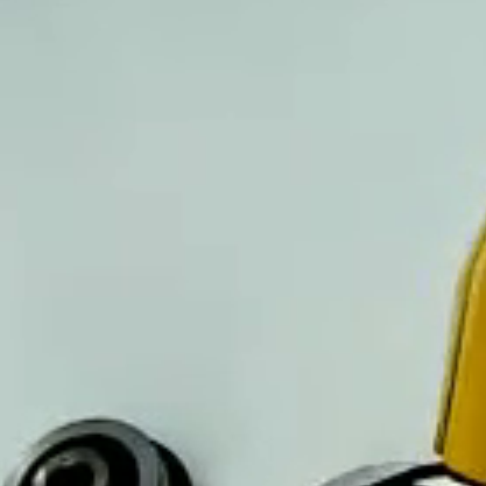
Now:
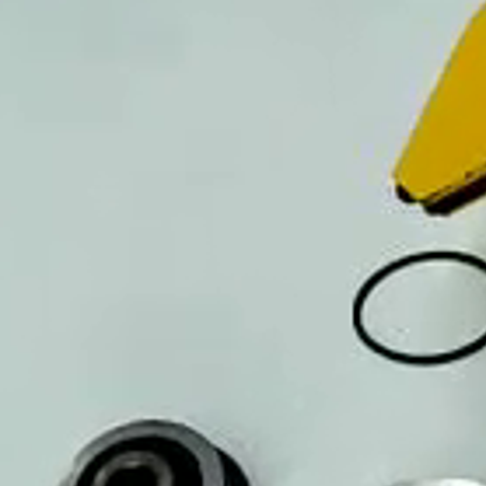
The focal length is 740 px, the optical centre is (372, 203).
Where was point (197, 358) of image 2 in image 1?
[142, 358]
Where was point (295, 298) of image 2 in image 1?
[237, 292]
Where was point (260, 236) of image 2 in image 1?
[203, 234]
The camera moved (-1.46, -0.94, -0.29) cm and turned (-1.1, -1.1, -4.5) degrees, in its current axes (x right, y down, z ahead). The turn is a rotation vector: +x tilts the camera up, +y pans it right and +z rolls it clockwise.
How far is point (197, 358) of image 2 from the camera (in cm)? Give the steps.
Match in image 1: (142, 358)
Lens distortion: too large to triangulate
Depth ≈ 20.6 cm
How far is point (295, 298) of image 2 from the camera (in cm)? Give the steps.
Match in image 1: (237, 292)
Lens distortion: small
Corrected for the turn = (237, 292) rotated by (1.1, 1.1, 4.5) degrees = (246, 267)
Parallax in x = 246 − 295 = -49 px
Pixels from centre = 246 − 372 = -126 px
Depth = (focal length × move right − pixels from centre × move ahead) ÷ parallax = (740 × (-1.46) − (-126) × (-0.29)) ÷ (-49) = (-1080.4 − 36.54) ÷ (-49) = -1116.94 ÷ (-49) = 22.8 cm
